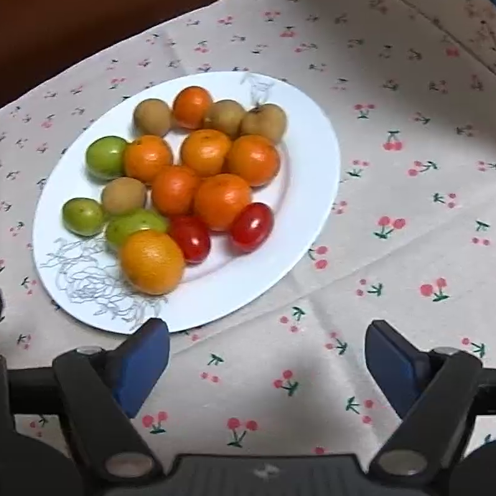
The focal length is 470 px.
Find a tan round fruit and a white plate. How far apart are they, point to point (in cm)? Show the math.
Tan round fruit: pixel (124, 195), depth ≈ 26.7 cm
White plate: pixel (79, 274), depth ≈ 25.9 cm
Offset in the image plane ≈ 5.4 cm
Depth offset = 26.7 - 25.9 = 0.8 cm
Straight-line distance = sqrt(offset in the image plane^2 + depth offset^2) = sqrt(5.4^2 + 0.8^2) = 5.5 cm
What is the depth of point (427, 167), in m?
0.262
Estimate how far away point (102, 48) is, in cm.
45.7
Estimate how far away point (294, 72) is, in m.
0.344
